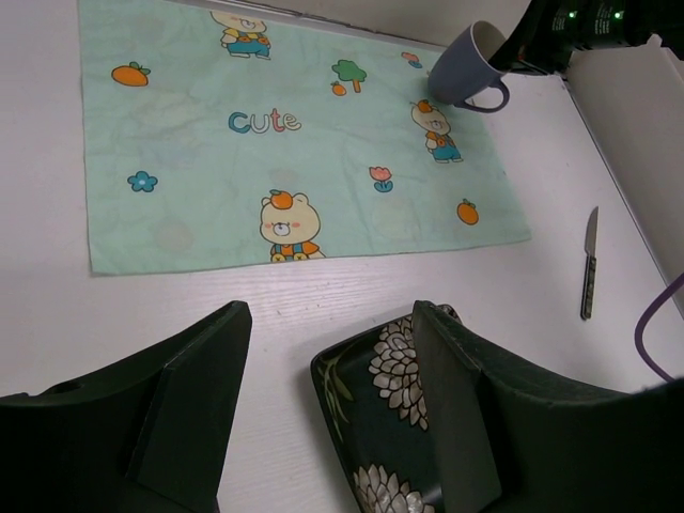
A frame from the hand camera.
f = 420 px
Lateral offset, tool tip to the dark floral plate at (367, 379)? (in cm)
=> 2.8cm right
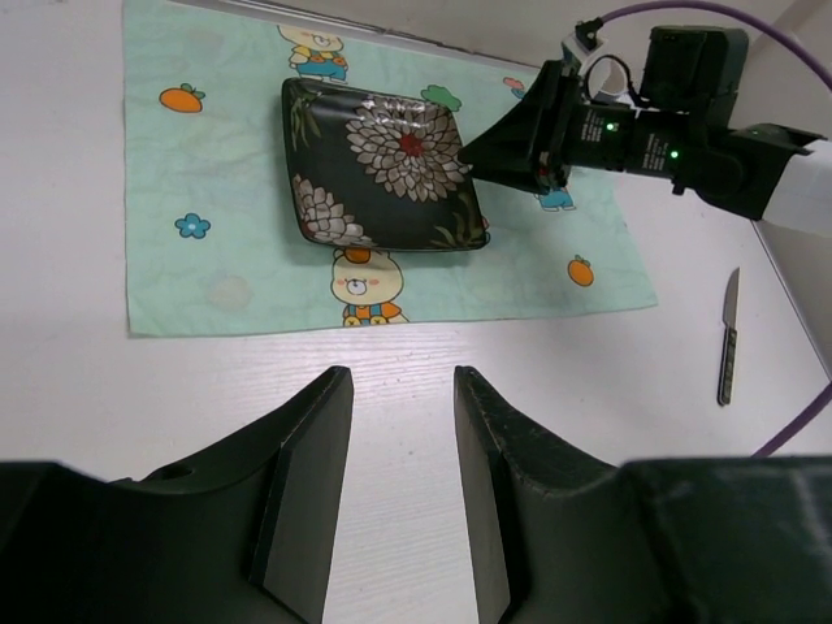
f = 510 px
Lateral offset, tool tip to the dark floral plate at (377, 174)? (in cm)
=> 3.5cm left
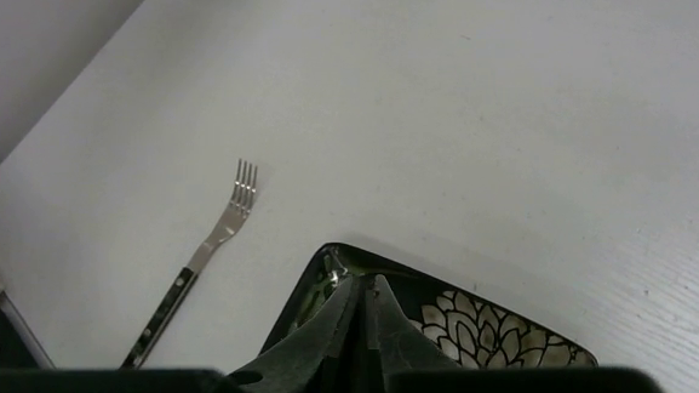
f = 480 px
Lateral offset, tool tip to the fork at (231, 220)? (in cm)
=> 11.8cm left
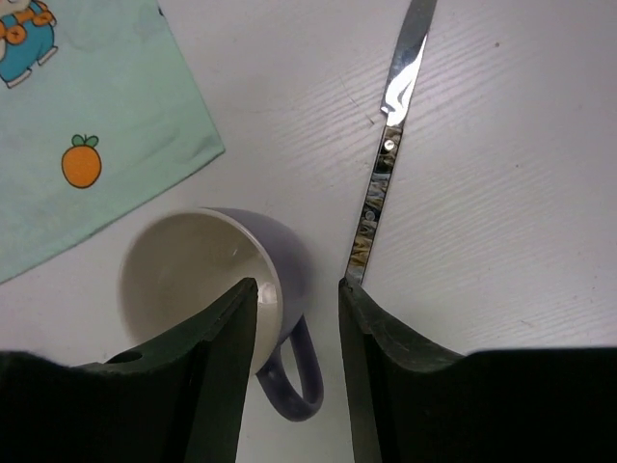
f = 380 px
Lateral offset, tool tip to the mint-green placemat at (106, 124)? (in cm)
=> 14.8cm left
